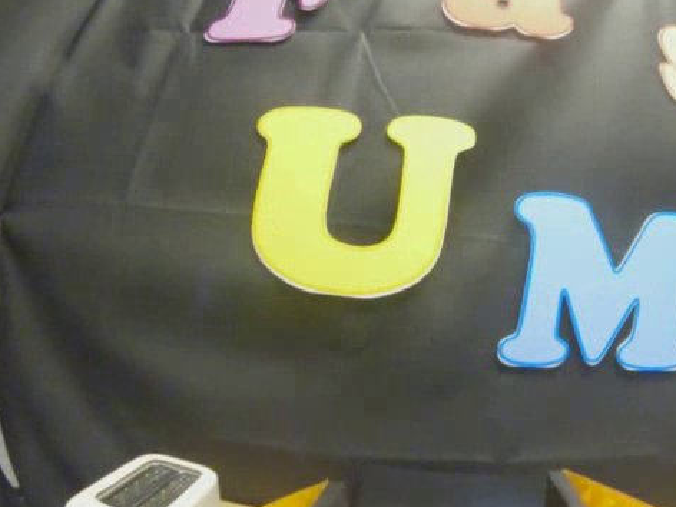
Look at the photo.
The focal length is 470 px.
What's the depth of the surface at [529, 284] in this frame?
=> 0.665 m
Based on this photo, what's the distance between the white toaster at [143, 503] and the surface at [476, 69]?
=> 0.892 m
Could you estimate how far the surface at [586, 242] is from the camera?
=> 0.659 m
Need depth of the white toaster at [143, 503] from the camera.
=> 0.432 m
